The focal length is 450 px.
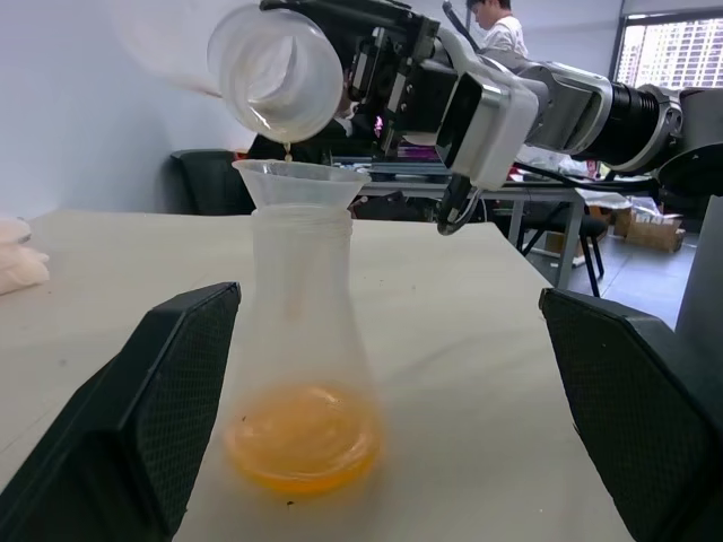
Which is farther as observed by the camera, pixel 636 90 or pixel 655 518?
pixel 636 90

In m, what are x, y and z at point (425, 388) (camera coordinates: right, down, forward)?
(0.043, 0.075, 0.287)

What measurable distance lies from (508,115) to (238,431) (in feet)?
0.651

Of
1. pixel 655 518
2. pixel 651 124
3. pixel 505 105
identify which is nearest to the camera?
pixel 655 518

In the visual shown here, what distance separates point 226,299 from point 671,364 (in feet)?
0.256

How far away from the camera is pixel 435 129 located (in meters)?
0.213

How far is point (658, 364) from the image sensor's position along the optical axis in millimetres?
64

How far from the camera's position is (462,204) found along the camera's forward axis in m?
0.247

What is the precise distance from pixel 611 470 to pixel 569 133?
0.264 metres

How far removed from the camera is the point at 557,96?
0.276m

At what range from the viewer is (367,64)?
0.210m

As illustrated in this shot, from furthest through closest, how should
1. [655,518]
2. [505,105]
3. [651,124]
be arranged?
[651,124], [505,105], [655,518]

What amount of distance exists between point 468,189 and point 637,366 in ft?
0.575

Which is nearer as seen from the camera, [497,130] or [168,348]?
[168,348]

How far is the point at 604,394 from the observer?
74 millimetres

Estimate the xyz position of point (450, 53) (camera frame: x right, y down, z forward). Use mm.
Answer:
(44, -106, 214)

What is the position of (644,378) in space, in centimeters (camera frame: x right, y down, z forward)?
(4.3, 1.6, 6.6)

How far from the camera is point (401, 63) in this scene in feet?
0.663

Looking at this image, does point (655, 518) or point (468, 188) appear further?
point (468, 188)

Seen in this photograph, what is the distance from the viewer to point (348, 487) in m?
0.210

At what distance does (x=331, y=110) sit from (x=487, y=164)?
0.077m

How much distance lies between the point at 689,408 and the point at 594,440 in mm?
24

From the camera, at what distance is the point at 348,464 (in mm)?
214
